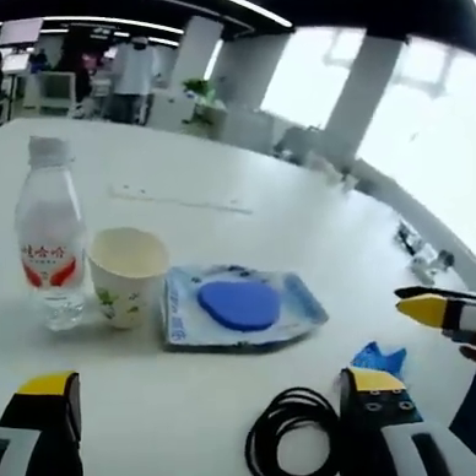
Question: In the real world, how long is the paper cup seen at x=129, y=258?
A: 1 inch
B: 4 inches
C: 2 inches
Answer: B

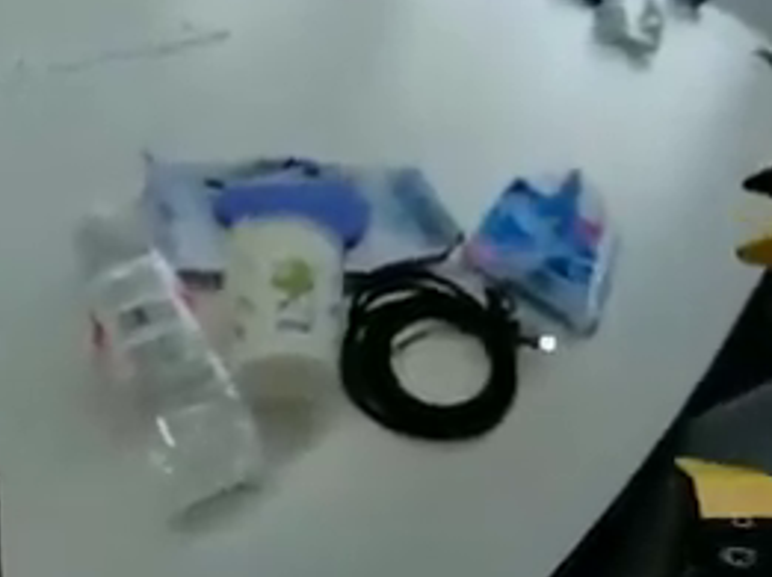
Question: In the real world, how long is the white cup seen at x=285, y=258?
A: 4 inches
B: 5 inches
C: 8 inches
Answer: A

